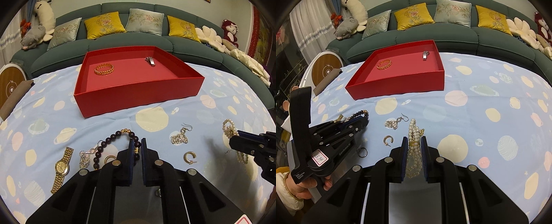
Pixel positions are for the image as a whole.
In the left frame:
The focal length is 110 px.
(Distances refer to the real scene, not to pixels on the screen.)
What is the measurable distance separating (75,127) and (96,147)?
5.4cm

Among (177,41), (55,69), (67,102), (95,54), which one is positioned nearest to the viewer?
(67,102)

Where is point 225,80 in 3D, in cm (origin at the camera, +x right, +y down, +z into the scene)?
(36.0, -14.7, 31.5)

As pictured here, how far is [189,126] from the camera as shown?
0.16 meters

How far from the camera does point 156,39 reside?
29.22 inches

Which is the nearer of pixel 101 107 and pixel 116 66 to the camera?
pixel 101 107

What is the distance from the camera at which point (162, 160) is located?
79mm

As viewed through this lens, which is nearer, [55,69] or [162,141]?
[162,141]

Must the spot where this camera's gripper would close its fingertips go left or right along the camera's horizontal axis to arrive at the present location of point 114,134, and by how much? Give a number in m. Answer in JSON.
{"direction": "left", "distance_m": 0.033}

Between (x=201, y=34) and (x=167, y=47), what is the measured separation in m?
0.84

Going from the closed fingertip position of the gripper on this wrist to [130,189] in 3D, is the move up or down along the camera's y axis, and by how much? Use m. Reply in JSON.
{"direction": "down", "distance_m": 0.049}

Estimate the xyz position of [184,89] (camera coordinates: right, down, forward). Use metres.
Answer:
(0.090, -0.052, 0.191)

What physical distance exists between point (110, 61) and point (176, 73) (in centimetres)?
21.4

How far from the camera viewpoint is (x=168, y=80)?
0.532 ft

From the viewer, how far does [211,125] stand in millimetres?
166

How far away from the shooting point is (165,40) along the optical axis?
754 mm

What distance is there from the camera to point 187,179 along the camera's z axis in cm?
6.1

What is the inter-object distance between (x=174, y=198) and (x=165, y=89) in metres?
0.16

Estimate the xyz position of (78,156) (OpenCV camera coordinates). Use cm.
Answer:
(-8.2, 5.5, 12.1)

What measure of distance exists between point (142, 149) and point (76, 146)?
97 millimetres

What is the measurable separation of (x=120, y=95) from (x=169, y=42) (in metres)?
0.91

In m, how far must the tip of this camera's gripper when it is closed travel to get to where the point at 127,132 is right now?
0.03

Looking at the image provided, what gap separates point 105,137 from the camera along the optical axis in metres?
0.14

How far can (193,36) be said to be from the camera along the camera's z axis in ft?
2.94

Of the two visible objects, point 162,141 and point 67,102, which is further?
point 67,102

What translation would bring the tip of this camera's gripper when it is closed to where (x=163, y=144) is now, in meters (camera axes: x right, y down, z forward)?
(0.035, 0.005, 0.011)

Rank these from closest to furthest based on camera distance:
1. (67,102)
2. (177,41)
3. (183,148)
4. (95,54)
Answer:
1. (183,148)
2. (67,102)
3. (95,54)
4. (177,41)
